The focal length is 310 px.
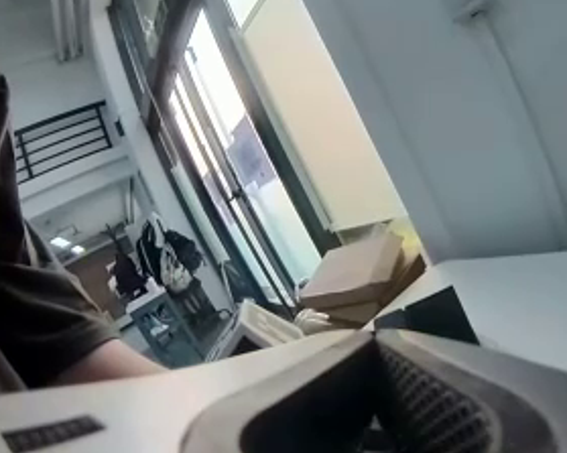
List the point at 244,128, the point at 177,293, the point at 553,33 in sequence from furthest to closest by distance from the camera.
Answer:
the point at 177,293
the point at 244,128
the point at 553,33

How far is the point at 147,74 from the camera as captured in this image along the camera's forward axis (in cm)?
265.1

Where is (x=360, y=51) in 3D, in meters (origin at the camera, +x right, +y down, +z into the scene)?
(0.167, -0.412, 0.633)

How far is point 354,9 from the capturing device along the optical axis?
1.953 feet

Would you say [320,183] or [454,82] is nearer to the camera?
[454,82]

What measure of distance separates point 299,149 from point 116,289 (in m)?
3.282

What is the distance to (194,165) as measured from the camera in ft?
9.295

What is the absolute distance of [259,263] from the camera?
2.567m

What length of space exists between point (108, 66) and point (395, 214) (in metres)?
3.912

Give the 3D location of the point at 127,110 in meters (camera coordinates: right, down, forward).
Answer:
(-1.910, -1.297, 3.466)

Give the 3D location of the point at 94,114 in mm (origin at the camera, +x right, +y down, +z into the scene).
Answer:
(-2745, -1464, 4063)

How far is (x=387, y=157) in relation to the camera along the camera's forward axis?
0.709 metres

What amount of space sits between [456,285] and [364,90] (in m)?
0.492

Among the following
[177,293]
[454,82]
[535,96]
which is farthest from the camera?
[177,293]

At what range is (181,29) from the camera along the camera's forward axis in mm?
1865

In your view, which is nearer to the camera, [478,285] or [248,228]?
[478,285]

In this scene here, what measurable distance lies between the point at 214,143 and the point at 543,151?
6.868ft

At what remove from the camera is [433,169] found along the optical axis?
2.079 feet

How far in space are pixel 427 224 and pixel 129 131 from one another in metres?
3.684

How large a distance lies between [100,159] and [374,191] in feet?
13.214

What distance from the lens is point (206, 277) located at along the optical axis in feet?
12.146

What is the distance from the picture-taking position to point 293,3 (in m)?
1.099

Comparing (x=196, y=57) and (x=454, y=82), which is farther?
(x=196, y=57)
